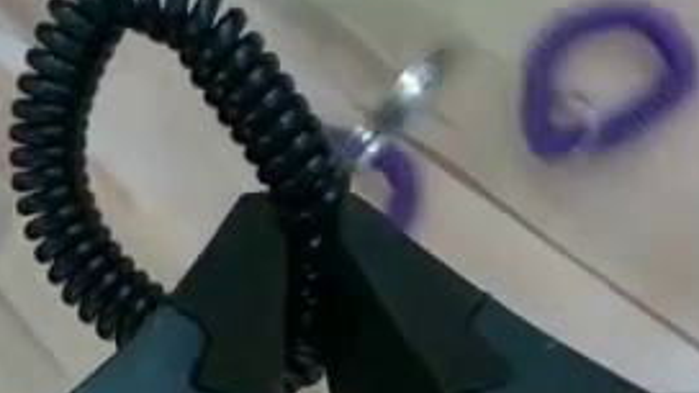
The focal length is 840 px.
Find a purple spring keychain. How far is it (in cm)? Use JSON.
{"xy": [594, 134], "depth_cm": 25.3}
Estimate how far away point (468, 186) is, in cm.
28.0
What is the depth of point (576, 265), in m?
0.256
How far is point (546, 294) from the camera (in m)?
0.261
